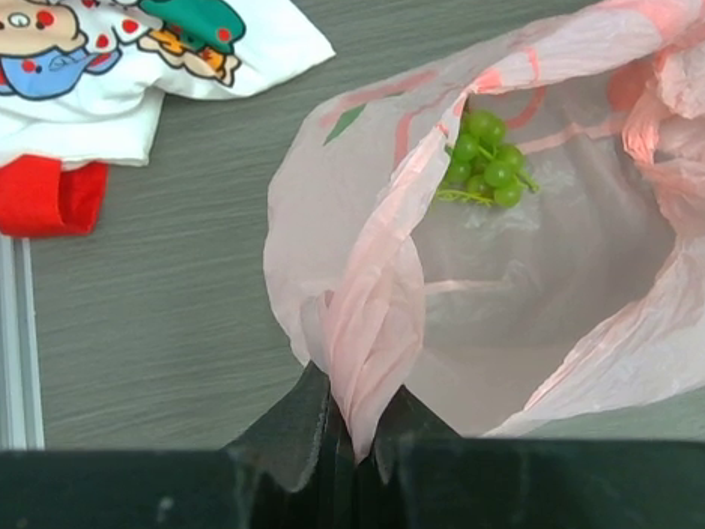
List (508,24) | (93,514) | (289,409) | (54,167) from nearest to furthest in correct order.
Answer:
(93,514) → (289,409) → (54,167) → (508,24)

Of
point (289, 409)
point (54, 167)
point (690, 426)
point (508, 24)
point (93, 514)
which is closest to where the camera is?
point (93, 514)

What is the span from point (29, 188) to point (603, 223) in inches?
16.38

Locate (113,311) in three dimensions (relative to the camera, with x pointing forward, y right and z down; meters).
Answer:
(0.444, -0.179, 0.036)

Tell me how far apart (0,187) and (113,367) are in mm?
153

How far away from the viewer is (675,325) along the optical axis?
0.264 metres

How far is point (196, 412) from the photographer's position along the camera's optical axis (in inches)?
16.62

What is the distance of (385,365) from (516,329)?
1.080 feet

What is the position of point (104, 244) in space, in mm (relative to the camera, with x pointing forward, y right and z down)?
(457, -191, -15)

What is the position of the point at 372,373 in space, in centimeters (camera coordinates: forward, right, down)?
(11.2, 0.4, 2.1)

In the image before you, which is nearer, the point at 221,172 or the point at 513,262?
the point at 513,262

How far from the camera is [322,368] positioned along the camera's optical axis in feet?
0.384

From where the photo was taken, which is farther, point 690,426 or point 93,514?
point 690,426

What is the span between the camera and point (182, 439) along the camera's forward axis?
419mm

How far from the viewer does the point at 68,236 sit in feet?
1.511

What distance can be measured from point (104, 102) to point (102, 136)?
2.6 cm

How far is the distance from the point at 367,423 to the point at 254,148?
40.3 centimetres

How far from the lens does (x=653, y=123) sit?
0.401 m

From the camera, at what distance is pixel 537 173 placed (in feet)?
1.420

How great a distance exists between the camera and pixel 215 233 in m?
0.453

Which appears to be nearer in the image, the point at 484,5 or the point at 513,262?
the point at 513,262

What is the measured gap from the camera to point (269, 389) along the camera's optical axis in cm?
42.3
